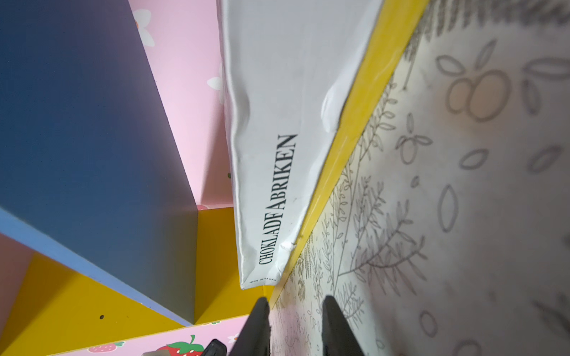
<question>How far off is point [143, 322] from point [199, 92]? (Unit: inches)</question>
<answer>They're about 14.2 inches apart.</answer>
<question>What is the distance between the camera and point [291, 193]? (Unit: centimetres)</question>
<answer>Approximately 11.9 centimetres.</answer>
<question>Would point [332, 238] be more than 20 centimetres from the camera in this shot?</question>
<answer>no</answer>
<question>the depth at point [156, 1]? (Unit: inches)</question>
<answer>Approximately 13.2 inches.</answer>
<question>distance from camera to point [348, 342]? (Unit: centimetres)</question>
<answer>The depth is 6.9 centimetres.</answer>
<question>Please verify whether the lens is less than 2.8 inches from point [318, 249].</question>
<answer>no</answer>
